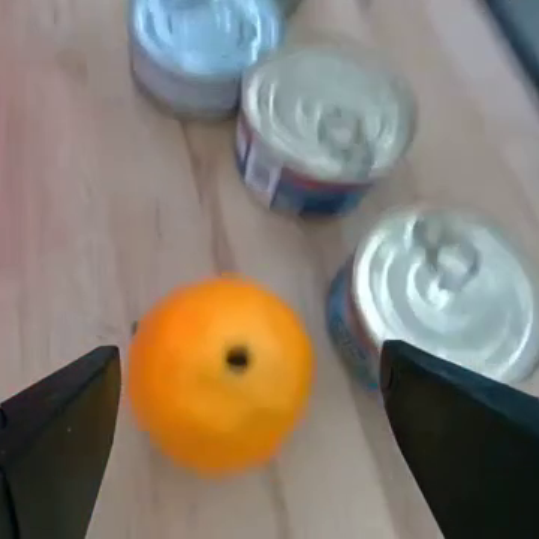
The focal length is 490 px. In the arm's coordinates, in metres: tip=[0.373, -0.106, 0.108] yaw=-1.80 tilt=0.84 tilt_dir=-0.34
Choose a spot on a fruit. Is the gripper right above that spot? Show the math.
Fruit: pixel (219, 367)
Where the gripper would land: (217, 402)
Gap right in the picture ≈ 0.000 m
Gap up in the picture ≈ 0.010 m
Picture right, in the arm's axes = (cos(yaw), sin(yaw)) = (cos(-1.80), sin(-1.80)) = (-0.227, -0.974)
Picture up, in the arm's axes = (-sin(yaw), cos(yaw)) = (0.974, -0.227)
Move = gap right * picture right + gap up * picture up = 0.000 * (-0.227, -0.974) + 0.010 * (0.974, -0.227) = (0.010, -0.002) m
Goal = tip + move = (0.373, -0.106) + (0.010, -0.002) = (0.383, -0.108) m
Distance to move = sqrt(0.010^2 + (-0.002)^2) = 0.010 m
Lined up (within 0.02 m)? 0.010 < 0.02, so yes
